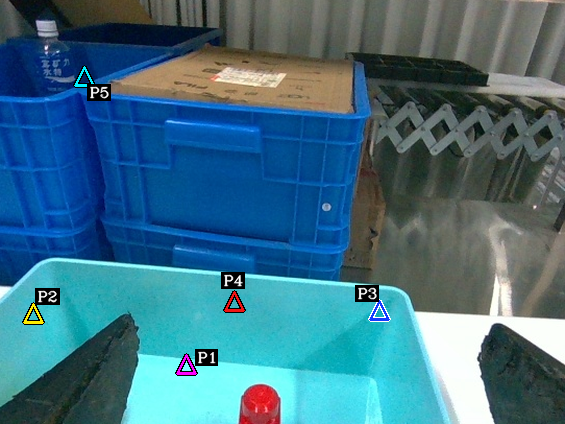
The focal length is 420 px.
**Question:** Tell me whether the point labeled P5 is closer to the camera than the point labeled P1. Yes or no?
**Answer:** No

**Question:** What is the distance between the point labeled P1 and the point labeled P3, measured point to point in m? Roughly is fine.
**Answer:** 0.19 meters

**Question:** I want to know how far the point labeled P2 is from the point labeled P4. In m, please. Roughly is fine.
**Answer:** It comes to 0.16 meters.

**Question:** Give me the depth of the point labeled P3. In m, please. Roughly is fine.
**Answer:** It's about 0.36 meters away.

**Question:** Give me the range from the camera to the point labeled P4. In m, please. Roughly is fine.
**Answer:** Somewhere near 0.36 meters.

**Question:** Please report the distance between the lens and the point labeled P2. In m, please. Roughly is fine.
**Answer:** 0.33 meters from the camera.

